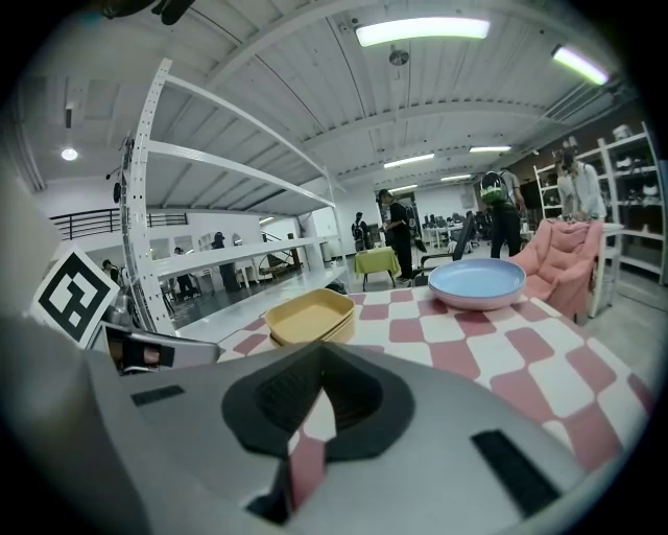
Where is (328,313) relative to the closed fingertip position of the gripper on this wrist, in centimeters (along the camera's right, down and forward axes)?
(1.3, 5.2, 23.9)

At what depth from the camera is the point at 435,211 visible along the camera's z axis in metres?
4.305

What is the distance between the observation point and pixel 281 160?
52.35 inches

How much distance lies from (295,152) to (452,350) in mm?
1634

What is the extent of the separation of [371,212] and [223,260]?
4778 millimetres

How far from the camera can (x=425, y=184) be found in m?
4.278

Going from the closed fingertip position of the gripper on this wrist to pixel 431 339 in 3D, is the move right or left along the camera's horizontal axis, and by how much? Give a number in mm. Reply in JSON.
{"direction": "right", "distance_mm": 193}

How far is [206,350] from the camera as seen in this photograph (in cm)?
13.2

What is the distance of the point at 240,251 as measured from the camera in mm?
632

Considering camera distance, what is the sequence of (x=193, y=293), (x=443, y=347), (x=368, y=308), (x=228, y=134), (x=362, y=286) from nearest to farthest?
1. (x=443, y=347)
2. (x=368, y=308)
3. (x=228, y=134)
4. (x=362, y=286)
5. (x=193, y=293)

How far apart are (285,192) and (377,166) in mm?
3785

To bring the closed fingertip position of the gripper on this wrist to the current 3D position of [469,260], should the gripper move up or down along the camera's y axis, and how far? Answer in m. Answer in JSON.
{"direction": "up", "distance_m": 0.073}

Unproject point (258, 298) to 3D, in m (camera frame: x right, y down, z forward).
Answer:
(-0.534, 0.248, 1.182)

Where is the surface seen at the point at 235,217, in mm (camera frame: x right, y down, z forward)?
(-2354, -1284, 3689)

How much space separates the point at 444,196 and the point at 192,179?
6050mm

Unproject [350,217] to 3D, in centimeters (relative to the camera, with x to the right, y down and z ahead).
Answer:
(76.5, -154.5, 478.4)

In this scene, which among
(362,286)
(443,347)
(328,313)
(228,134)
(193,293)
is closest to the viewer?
(443,347)

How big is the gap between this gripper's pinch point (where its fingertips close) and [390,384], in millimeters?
62

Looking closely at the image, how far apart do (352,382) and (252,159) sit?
1.651 meters

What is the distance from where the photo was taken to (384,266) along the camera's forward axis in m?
2.441

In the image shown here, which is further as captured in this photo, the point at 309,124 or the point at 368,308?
the point at 309,124

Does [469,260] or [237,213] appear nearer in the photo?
[469,260]

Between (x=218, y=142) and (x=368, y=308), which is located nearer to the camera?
(x=368, y=308)

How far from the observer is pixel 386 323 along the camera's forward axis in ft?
1.060

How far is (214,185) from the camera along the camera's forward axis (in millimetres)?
748

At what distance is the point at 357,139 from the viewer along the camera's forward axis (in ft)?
8.449

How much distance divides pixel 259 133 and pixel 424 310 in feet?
4.580
